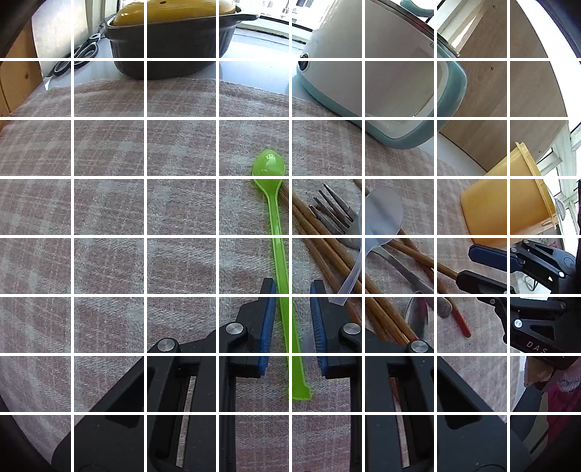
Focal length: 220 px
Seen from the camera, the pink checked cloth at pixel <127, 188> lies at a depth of 12.1 centimetres.
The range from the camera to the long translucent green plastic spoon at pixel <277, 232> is 14.4 centimetres.
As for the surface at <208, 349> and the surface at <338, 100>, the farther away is the surface at <338, 100>.
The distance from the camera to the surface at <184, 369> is 6.2 centimetres.
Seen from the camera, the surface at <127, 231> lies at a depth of 11.2 centimetres.
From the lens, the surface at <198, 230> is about 13.0 centimetres away.
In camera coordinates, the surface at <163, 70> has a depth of 16.0 centimetres.
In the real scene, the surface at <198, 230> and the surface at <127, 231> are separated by 4.8 centimetres, point to point.
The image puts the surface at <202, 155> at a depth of 15.1 centimetres.
